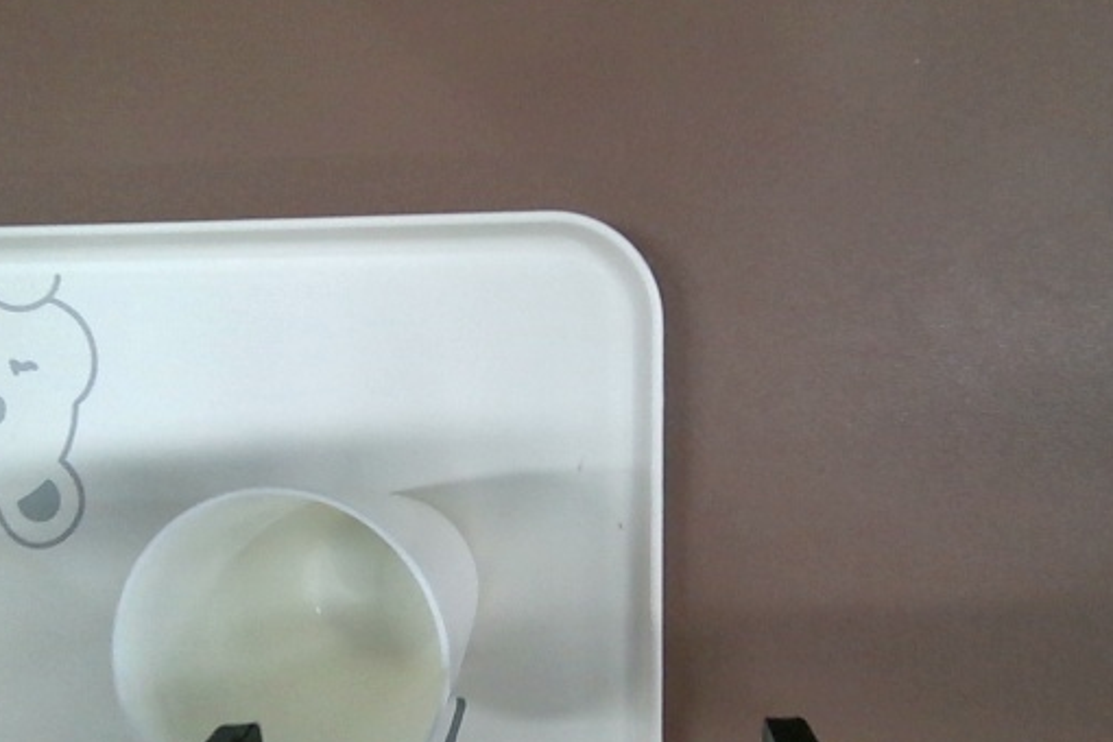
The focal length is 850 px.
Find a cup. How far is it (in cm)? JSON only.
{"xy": [304, 614], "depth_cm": 26.7}
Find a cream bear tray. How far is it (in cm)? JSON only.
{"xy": [75, 380], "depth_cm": 27.6}
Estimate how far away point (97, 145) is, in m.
0.28
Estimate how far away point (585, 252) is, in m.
0.26
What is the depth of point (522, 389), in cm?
26.1
